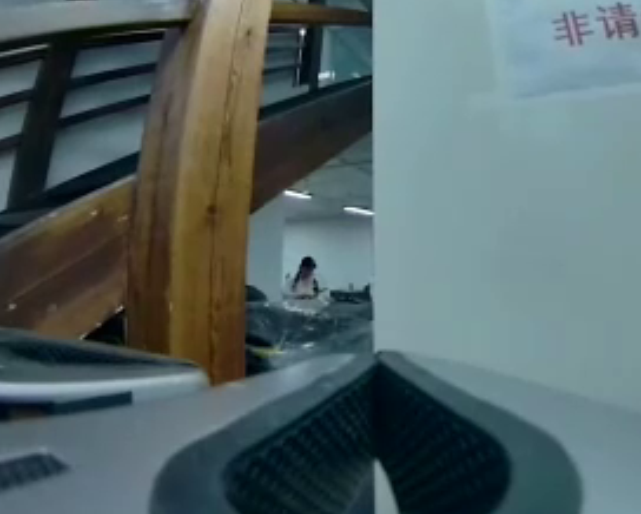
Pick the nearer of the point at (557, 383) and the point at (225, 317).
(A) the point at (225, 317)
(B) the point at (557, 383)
(B)
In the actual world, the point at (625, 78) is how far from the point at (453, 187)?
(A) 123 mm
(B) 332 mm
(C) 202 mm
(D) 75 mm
(C)
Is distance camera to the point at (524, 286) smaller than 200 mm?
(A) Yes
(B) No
(B)
